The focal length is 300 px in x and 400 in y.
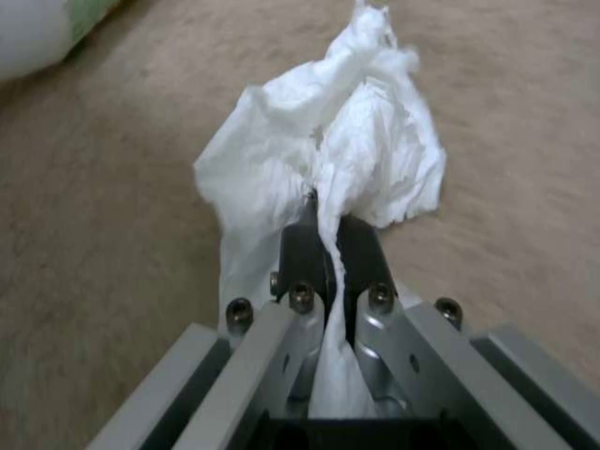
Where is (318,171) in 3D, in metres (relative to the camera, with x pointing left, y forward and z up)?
(-0.008, 0.146, 0.017)

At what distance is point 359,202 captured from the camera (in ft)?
0.446

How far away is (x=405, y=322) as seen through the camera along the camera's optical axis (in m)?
0.082

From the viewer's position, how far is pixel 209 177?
0.470ft

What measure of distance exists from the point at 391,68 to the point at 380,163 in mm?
39

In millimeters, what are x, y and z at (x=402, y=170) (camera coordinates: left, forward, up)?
(-46, 141, 17)

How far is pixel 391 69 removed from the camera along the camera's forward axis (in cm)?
14.9

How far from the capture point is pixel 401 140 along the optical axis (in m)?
0.143

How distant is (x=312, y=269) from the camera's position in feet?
0.359

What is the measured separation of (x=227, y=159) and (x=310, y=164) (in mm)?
40

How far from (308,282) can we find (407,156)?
0.072 metres

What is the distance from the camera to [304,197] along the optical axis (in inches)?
5.65

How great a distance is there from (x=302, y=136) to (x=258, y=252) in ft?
0.163

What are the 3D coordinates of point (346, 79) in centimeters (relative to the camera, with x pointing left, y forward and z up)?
(-2.2, 15.1, 5.2)

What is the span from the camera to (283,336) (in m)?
0.078

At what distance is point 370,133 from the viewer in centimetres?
13.7
